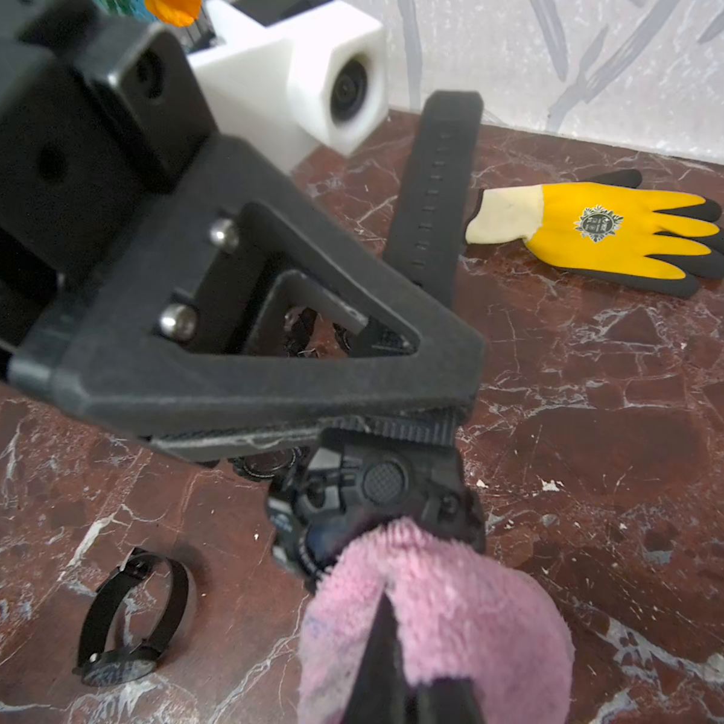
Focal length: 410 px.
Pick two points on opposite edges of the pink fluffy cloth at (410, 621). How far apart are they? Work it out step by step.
Actual span ≈ 5.4 cm
Endpoints: (303, 621), (564, 621)
Span in the image = 564 - 303 = 261 px
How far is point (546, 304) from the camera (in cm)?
38.2
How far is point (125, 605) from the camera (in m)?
0.298
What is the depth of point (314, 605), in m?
0.084
